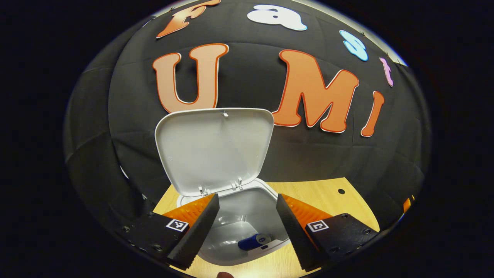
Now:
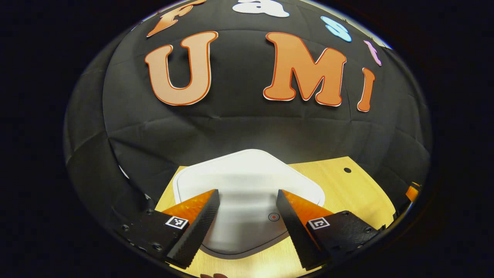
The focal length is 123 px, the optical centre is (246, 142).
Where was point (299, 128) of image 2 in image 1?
[299, 151]
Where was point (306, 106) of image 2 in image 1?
[310, 132]
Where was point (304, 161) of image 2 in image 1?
[300, 180]
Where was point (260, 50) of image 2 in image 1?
[271, 70]
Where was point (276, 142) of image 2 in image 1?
[275, 162]
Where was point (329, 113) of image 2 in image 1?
[331, 139]
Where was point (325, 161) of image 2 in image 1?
[321, 181]
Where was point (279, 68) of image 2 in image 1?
[288, 93]
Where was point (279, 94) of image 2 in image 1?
[284, 119]
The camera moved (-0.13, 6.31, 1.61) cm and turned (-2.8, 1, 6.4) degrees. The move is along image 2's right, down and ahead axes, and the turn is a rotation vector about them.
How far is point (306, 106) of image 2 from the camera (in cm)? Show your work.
In image 1: (310, 132)
Lens distortion: too large to triangulate
Depth by eye ≈ 42.2 cm
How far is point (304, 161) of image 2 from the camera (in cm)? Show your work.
In image 1: (300, 180)
Lens distortion: too large to triangulate
Depth by eye ≈ 63.6 cm
